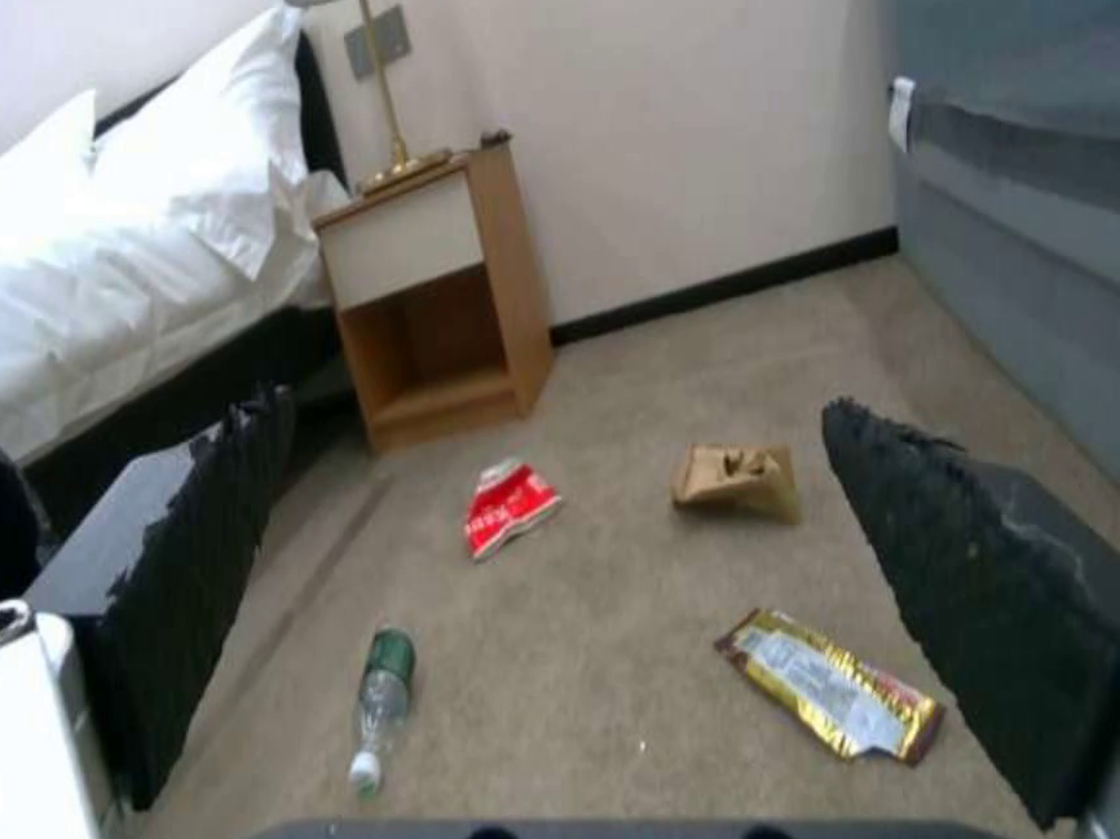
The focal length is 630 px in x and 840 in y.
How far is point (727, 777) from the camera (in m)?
0.550
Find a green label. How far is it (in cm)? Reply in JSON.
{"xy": [393, 654], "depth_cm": 75.1}
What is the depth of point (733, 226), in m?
1.527
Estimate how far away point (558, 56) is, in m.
1.552
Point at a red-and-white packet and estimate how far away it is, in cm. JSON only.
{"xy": [514, 497], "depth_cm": 103.6}
